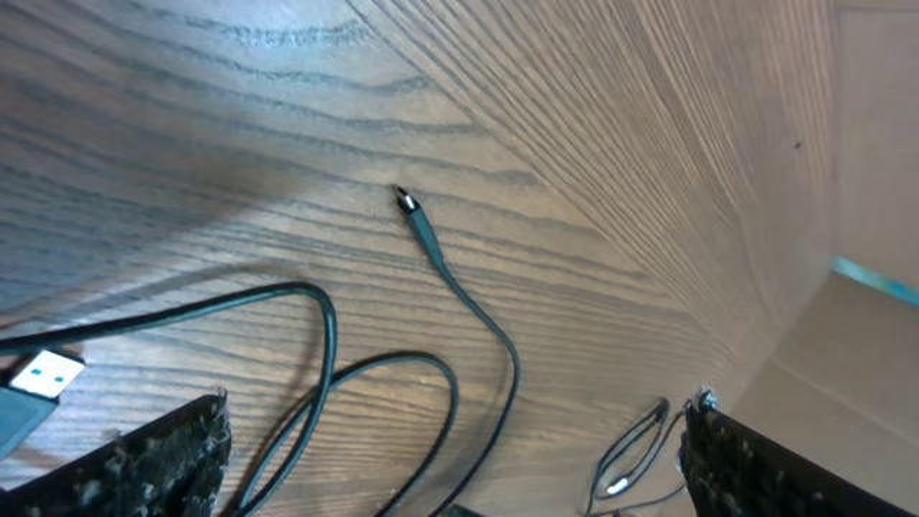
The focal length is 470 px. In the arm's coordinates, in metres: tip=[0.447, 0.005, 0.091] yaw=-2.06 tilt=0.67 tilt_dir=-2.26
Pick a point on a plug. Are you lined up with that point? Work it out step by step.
Plug: at (46, 374)
Where the gripper would land if lowered straight down: (281, 229)
Error right in the picture ≈ -0.074 m
Error up in the picture ≈ -0.020 m
Picture right, in the arm's axes = (cos(yaw), sin(yaw)) = (cos(-2.06), sin(-2.06)) = (-0.470, -0.883)
Picture up, in the arm's axes = (-sin(yaw), cos(yaw)) = (0.883, -0.470)
Move = error right * picture right + error up * picture up = -0.074 * (-0.470, -0.883) + (-0.020) * (0.883, -0.470) = (0.017, 0.075) m
Target = tip + move = (0.447, 0.005) + (0.017, 0.075) = (0.464, 0.080) m
Length of the move = sqrt(0.017^2 + 0.075^2) = 0.077 m
Lined up (within 0.02 m)? 0.077 >= 0.02, so no
